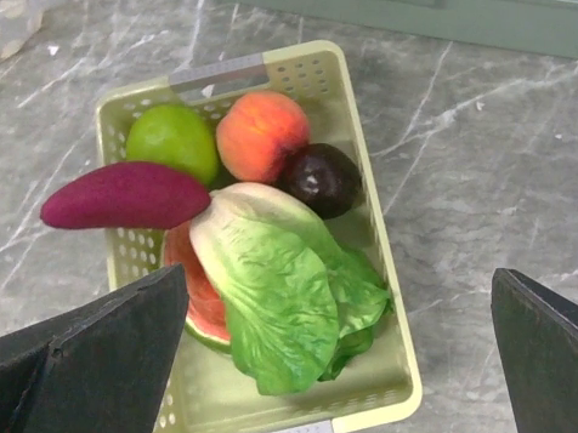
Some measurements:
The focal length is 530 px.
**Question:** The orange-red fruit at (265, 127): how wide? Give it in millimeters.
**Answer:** 78

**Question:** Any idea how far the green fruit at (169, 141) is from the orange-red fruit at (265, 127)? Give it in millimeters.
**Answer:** 78

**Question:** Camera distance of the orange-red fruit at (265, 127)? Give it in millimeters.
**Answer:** 425

